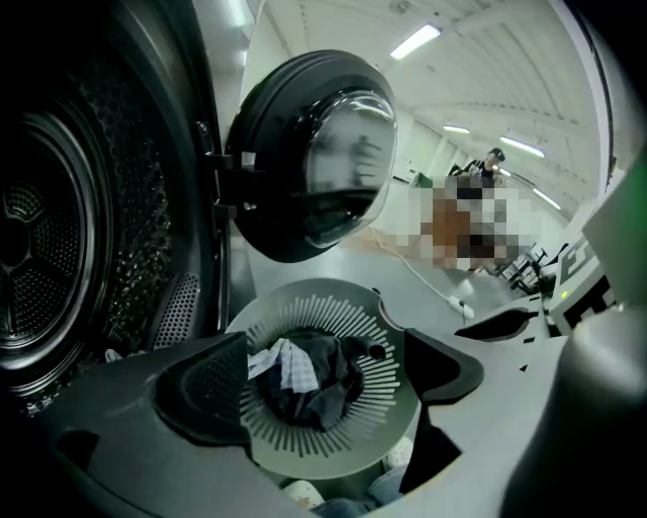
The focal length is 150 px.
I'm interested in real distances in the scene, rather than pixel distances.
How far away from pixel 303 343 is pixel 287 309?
11.2cm

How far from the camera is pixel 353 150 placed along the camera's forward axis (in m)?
0.23

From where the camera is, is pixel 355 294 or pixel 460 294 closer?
pixel 355 294

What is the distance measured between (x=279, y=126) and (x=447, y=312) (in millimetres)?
963

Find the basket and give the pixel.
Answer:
[395, 406]

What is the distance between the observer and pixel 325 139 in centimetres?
17.1

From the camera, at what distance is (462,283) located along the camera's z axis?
2.921 feet

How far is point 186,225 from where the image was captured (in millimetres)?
157

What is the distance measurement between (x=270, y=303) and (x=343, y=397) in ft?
0.95

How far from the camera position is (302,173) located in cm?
18.2

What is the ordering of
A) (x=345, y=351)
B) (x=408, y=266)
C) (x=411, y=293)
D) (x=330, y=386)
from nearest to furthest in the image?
(x=330, y=386)
(x=345, y=351)
(x=411, y=293)
(x=408, y=266)

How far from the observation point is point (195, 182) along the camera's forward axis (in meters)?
0.13

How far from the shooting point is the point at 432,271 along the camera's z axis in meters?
0.91

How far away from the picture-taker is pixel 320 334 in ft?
1.53

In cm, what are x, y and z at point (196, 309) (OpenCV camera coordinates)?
(-18.9, 7.5, 17.7)

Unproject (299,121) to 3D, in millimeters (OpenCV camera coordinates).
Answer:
(-31, -161, 144)

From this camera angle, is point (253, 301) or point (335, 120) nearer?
point (335, 120)

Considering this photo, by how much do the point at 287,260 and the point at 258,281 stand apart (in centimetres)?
29.1
